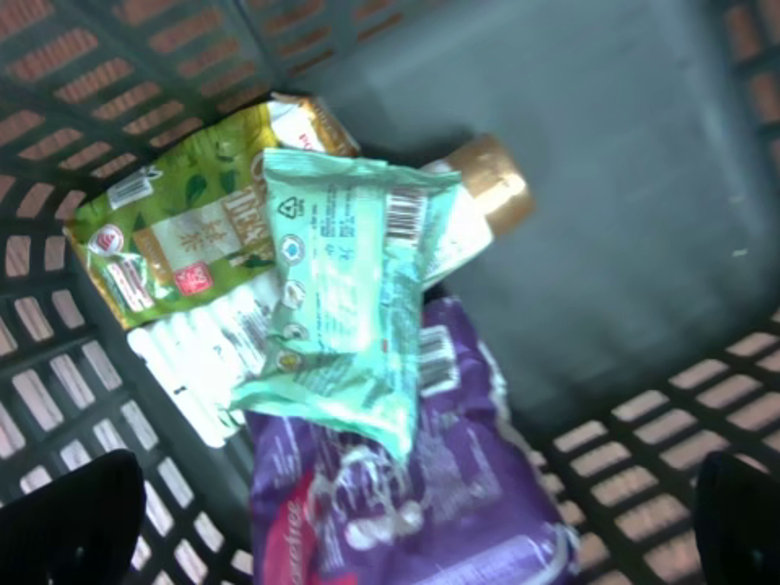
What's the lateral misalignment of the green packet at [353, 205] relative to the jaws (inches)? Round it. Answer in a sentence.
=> To line the gripper up with the green packet at [353, 205], it needs to move 1 inch to the left.
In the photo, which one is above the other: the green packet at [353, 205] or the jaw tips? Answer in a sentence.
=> The green packet at [353, 205] appears above the jaw tips in the photo.
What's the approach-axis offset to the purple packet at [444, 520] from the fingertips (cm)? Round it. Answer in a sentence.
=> The approach depth from the fingertips to the purple packet at [444, 520] is about 7 centimeters.
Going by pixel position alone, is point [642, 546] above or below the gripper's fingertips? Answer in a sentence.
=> In the image, point [642, 546] is below the gripper's fingertips.
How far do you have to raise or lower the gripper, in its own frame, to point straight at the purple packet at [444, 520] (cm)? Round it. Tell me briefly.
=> It's 9 centimeters down in the gripper's frame.
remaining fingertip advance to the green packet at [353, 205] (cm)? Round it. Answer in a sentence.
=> Along the tool axis, the green packet at [353, 205] sits beyond the tool tip by 14 centimeters.
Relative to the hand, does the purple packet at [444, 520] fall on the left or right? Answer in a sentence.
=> Compared with the jaws, the purple packet at [444, 520] is off to the right.
